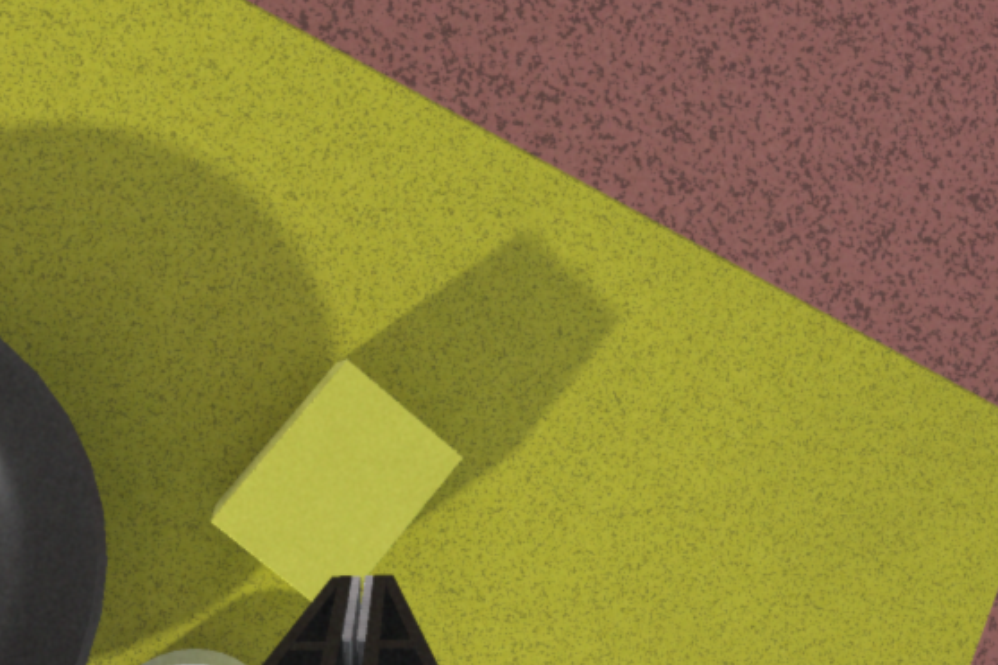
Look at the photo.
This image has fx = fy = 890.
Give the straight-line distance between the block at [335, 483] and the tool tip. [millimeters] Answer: 161 mm.
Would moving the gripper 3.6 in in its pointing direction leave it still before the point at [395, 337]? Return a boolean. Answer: True
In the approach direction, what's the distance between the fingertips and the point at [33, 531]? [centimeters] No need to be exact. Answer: 16 cm.
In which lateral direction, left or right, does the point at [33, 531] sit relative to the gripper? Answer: Left.
